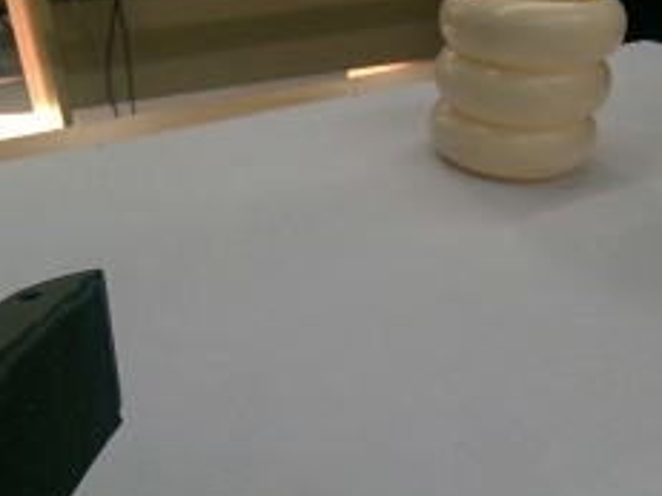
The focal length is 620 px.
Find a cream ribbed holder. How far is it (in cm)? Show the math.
Location: (531, 30)
Endpoints: (437, 71), (609, 85)
Size in pixels = √((609 − 437)² + (85 − 71)²) = 173 px
True size ≈ 9.7 cm
Depth = focal length × true size / size in pixels = 620 × 9.7 / 173 = 34.8 cm
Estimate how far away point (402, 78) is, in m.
0.607
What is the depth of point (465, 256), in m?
0.303
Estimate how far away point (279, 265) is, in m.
0.292
